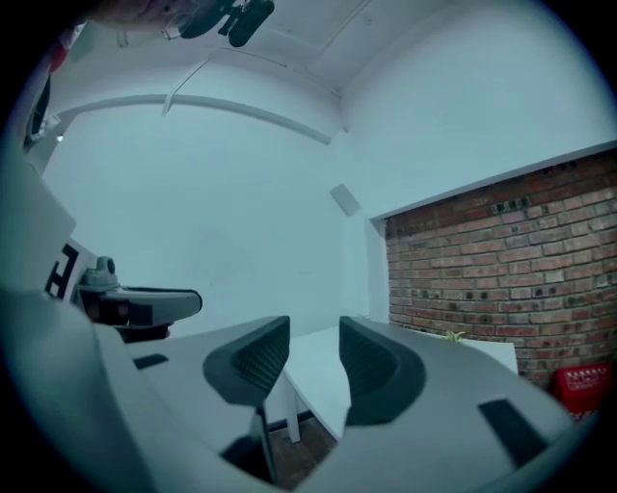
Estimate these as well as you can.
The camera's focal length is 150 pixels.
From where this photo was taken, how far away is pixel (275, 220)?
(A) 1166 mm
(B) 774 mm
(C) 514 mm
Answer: (B)
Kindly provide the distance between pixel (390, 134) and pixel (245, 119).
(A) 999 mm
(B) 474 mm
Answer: (A)
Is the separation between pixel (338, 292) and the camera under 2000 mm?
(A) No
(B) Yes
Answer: (B)
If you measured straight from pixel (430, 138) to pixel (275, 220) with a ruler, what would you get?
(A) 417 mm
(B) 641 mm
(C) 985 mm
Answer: (C)
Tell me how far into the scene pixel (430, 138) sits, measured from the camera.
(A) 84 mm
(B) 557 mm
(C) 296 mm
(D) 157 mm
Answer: (B)
